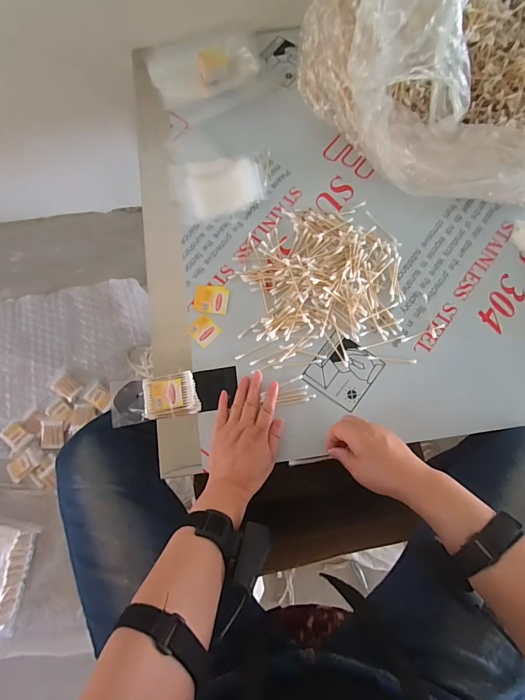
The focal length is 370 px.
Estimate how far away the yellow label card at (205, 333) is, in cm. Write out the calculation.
Endpoints: (193, 320), (213, 340)
True span ≈ 4.3 cm
Apparent span = √((213 - 193)² + (340 - 320)²) = 28 px
Distance = focal length × true span / apparent span = 370 × 4.3 / 28 = 56.8 cm
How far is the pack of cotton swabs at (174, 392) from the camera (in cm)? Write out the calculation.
Endpoints: (144, 402), (196, 391)
True span ≈ 7.7 cm
Apparent span = √((196 - 144)² + (402 - 391)²) = 53 px
Distance = focal length × true span / apparent span = 370 × 7.7 / 53 = 53.8 cm
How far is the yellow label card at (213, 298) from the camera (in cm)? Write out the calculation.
Endpoints: (193, 300), (228, 300)
True span ≈ 5.5 cm
Apparent span = 228 - 193 = 35 px
Distance = focal length × true span / apparent span = 370 × 5.5 / 35 = 58.1 cm
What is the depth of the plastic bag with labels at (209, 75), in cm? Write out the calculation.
Endpoints: (151, 82), (255, 51)
True span ≈ 19.9 cm
Apparent span = √((255 - 151)² + (82 - 51)²) = 109 px
Distance = focal length × true span / apparent span = 370 × 19.9 / 109 = 67.6 cm
